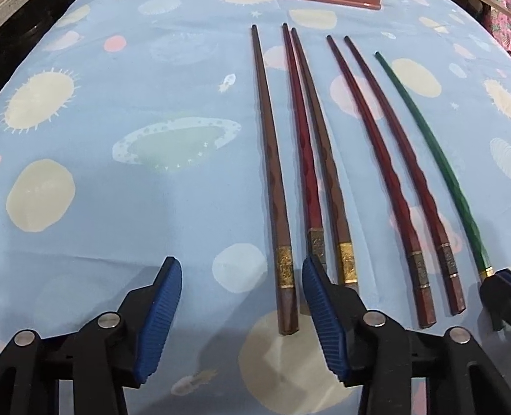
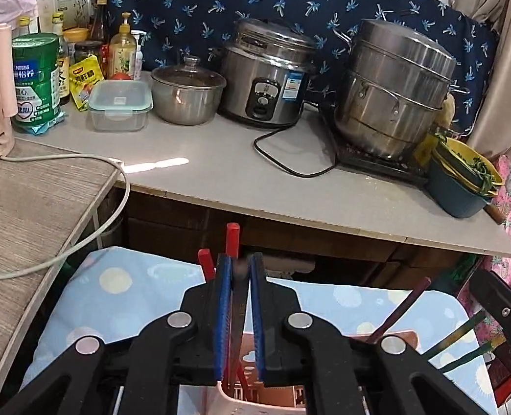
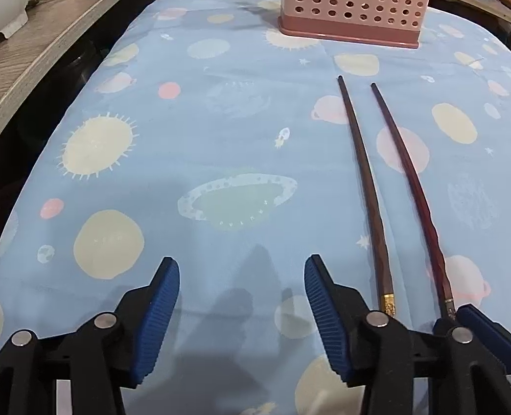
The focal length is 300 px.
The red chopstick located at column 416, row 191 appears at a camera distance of 19.0 cm.
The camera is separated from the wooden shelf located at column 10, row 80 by 16.5 cm.
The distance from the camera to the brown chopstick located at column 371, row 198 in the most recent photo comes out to 18.5 cm.
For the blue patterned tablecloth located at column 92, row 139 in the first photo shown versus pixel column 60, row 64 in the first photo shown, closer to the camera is the blue patterned tablecloth located at column 92, row 139 in the first photo shown.
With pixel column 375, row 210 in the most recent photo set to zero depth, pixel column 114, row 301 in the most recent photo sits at -3.0 cm.
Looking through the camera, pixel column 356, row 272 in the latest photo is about 16.3 cm away.
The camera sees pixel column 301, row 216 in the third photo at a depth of 18.2 cm.
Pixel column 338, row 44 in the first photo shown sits 23.3 cm from the camera.
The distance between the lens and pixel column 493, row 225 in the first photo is 16.0 cm.
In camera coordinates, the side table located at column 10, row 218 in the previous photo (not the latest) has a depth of 32.0 cm.
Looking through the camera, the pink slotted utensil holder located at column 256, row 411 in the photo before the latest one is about 19.4 cm away.
